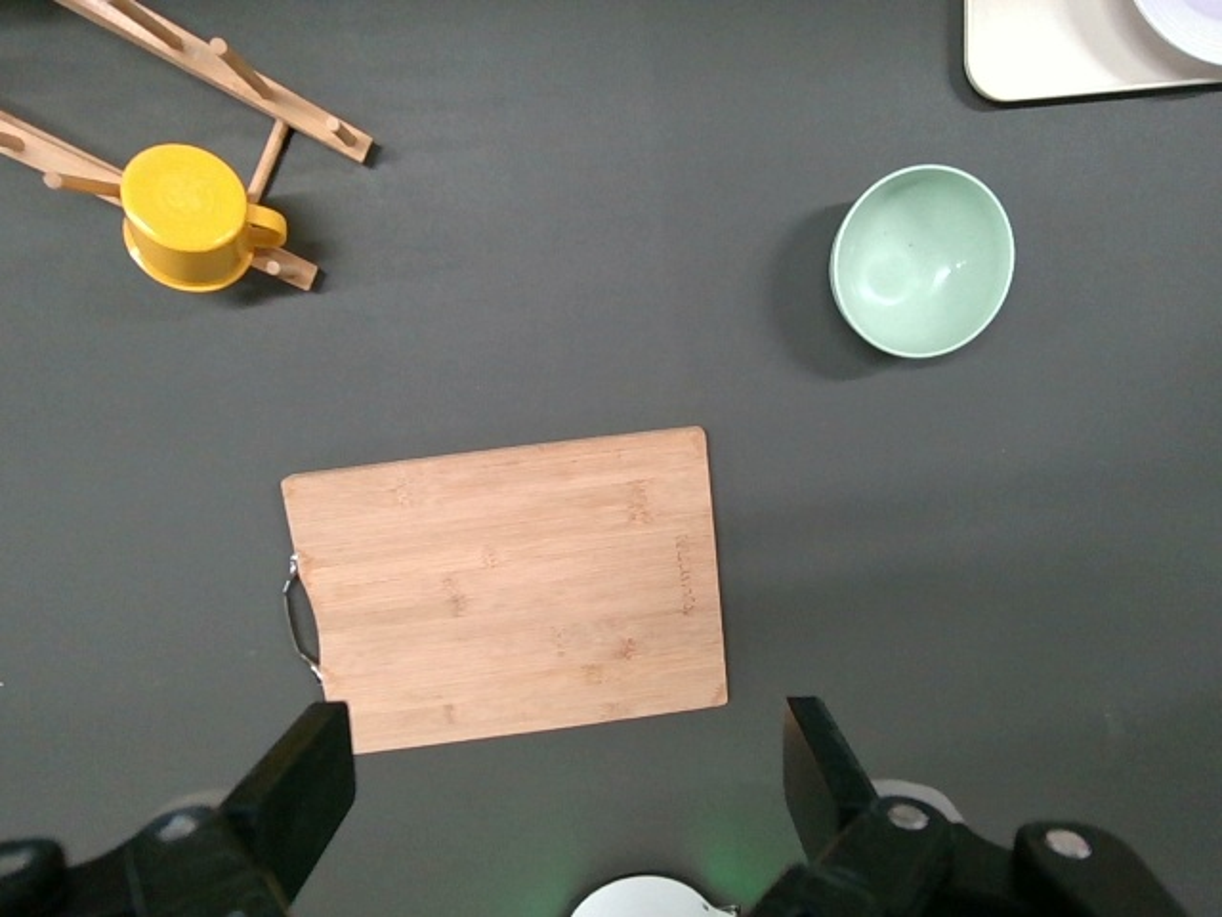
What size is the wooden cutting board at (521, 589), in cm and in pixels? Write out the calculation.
Physical size ~ 32.5 cm
Opposite edges: (315, 615), (715, 565)
Size in the image = sqrt((715 - 315)**2 + (615 - 565)**2) = 403 px
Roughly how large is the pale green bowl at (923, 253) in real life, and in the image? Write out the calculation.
Physical size ~ 13.7 cm
Opposite edges: (922, 165), (922, 356)
Size in the image = 356 - 165 = 191 px
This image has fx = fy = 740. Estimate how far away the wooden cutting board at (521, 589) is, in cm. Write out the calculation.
Distance from the camera = focal length * physical size / size in the image = 740 * 32.5 / 403 = 59.7 cm
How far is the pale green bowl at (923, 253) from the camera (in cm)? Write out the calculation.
Distance from the camera = focal length * physical size / size in the image = 740 * 13.7 / 191 = 53.1 cm
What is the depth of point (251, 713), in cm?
61.4
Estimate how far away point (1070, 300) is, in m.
0.591
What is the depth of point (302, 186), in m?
0.540
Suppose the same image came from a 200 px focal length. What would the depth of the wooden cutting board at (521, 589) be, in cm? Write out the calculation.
Distance from the camera = focal length * physical size / size in the image = 200 * 32.5 / 403 = 16.1 cm
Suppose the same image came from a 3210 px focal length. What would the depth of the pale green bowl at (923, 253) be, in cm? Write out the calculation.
Distance from the camera = focal length * physical size / size in the image = 3210 * 13.7 / 191 = 230.2 cm
